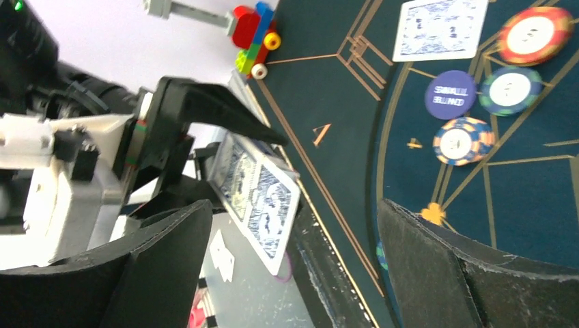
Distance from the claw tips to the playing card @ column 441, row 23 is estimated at 10.7 inches.
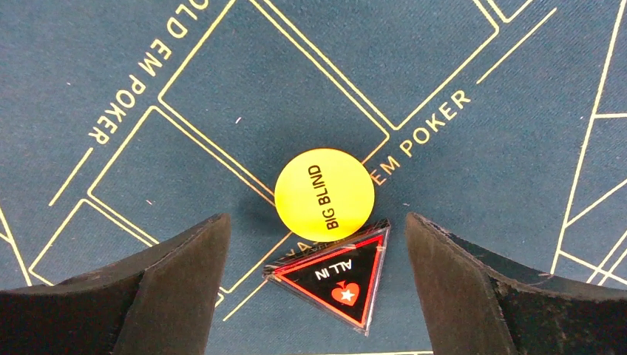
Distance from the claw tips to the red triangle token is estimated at 1.1 inches.
